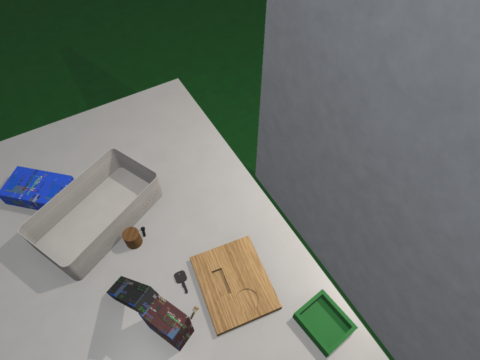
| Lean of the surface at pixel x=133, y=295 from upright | 45 deg |
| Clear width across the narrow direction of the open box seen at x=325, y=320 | 6.3 cm |
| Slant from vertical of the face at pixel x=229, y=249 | 90 deg |
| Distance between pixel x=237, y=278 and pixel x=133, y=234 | 24.4 cm |
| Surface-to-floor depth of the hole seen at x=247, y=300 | 0.3 cm |
